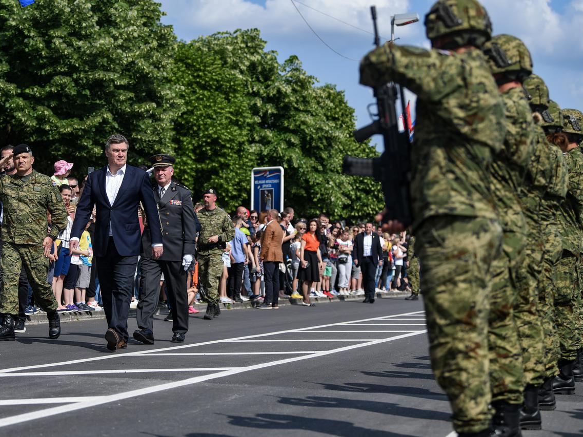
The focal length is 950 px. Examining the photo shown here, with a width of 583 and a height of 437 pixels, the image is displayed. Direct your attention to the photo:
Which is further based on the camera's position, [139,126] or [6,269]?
[139,126]

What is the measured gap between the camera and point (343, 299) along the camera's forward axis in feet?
89.2

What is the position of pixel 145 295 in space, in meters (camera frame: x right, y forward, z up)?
(-1.79, 11.63, -0.94)

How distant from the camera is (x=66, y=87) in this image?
3640cm

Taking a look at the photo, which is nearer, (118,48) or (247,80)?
(118,48)

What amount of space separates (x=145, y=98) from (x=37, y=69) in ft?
20.4

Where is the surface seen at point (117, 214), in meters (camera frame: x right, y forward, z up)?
(-1.98, 10.77, 0.05)

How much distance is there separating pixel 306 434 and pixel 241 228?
15.6m

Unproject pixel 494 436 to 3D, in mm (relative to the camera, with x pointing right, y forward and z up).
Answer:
(1186, 5549, -1272)

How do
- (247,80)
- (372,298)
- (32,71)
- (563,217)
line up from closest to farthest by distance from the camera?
1. (563,217)
2. (372,298)
3. (32,71)
4. (247,80)

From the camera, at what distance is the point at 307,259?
23582 mm

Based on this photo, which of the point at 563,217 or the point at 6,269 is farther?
the point at 6,269

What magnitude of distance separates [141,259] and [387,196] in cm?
747

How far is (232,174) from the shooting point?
168 ft

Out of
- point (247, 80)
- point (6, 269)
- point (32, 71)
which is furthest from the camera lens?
point (247, 80)

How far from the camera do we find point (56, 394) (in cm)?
724

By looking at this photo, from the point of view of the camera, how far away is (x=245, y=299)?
2207 cm

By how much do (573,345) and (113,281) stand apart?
5.10 m

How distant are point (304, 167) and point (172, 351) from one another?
46350 mm

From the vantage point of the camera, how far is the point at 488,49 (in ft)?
19.1

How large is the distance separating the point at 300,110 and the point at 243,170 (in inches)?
346

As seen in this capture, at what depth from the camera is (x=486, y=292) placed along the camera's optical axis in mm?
4821

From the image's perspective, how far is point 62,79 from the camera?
3640cm
